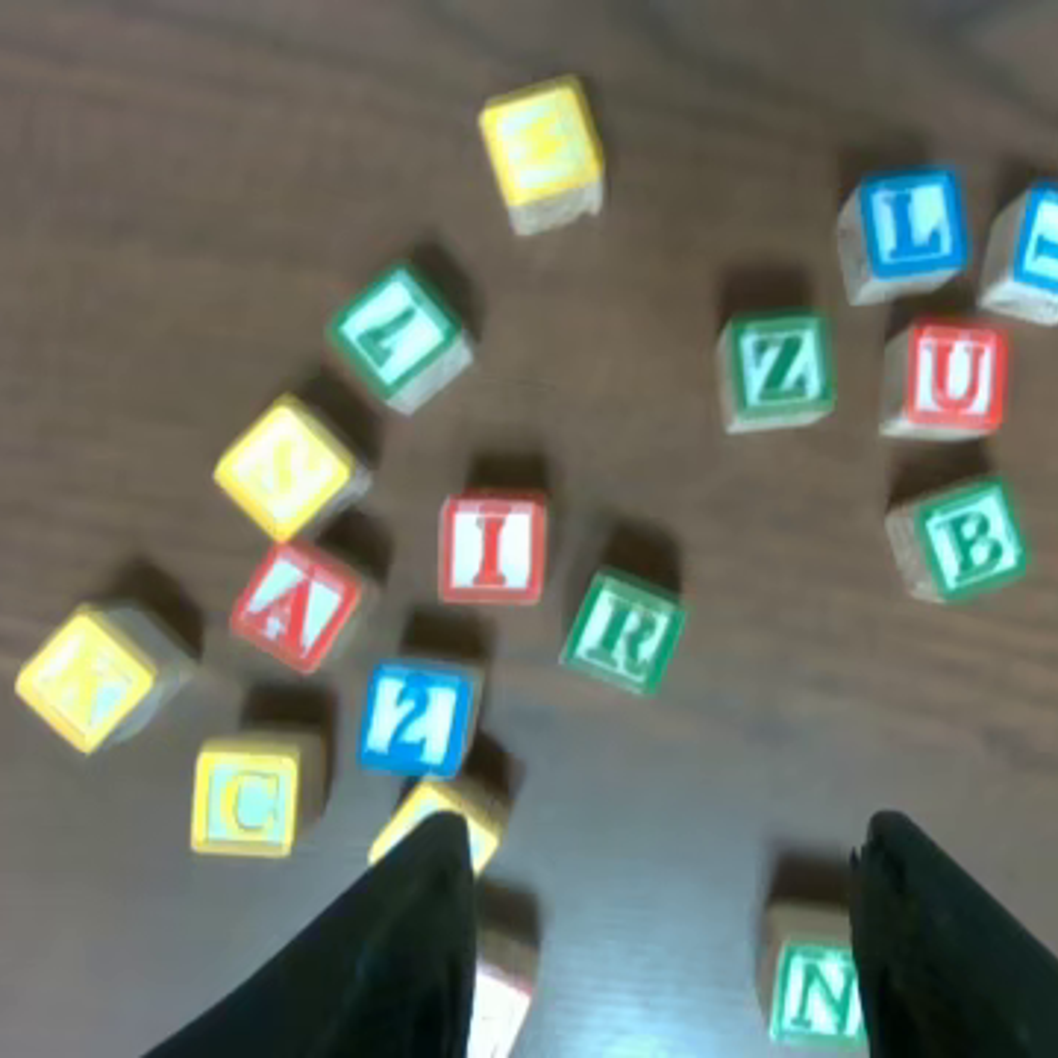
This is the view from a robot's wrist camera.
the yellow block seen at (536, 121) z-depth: 11 inches
